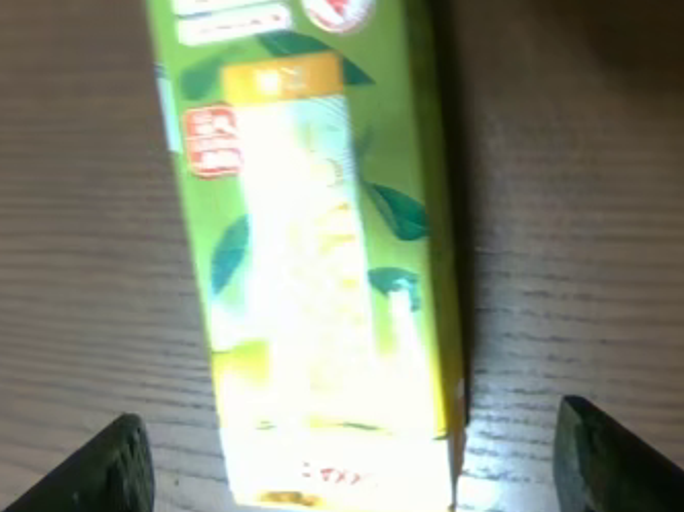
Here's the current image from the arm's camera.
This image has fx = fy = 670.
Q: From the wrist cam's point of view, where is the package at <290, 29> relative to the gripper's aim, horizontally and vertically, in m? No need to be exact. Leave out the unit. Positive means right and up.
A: (-0.01, +0.05)
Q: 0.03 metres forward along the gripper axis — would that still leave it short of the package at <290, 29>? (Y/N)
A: Y
